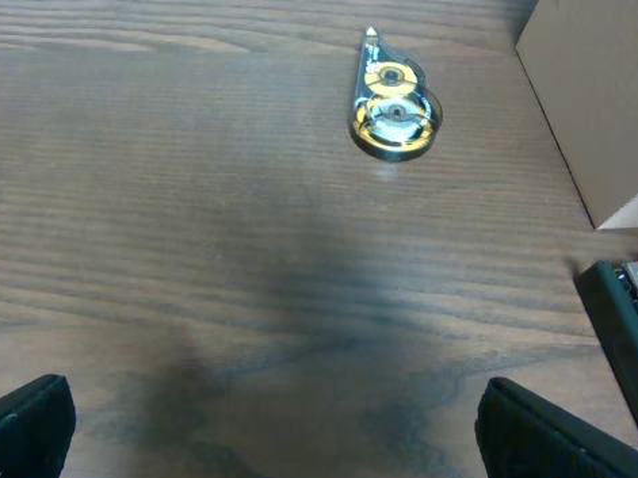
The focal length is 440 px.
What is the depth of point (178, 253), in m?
0.206
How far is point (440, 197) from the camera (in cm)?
21.9
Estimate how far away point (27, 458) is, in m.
0.081
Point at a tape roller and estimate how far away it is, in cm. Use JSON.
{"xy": [396, 115], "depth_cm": 22.9}
